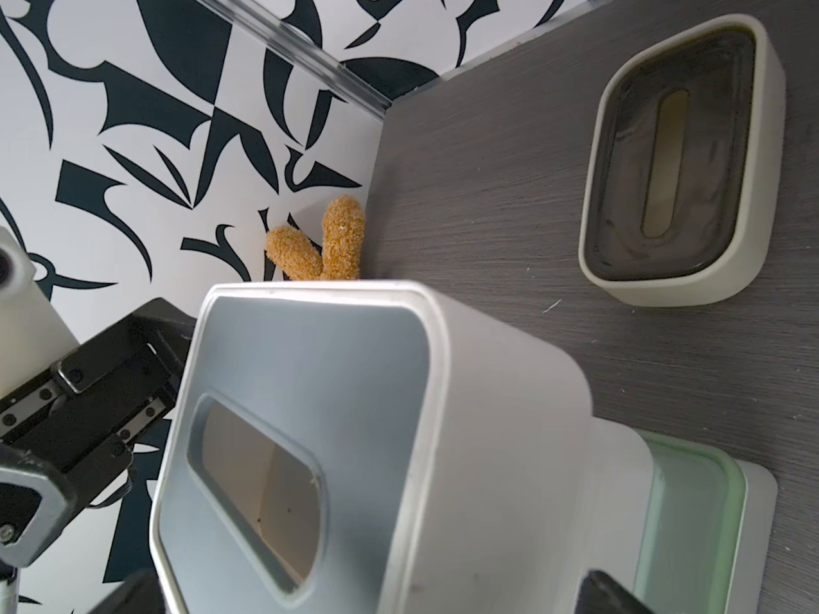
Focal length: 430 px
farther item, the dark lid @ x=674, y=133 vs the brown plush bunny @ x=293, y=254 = brown plush bunny
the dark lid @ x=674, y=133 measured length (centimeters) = 18
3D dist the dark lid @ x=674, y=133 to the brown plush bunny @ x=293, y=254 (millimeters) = 557
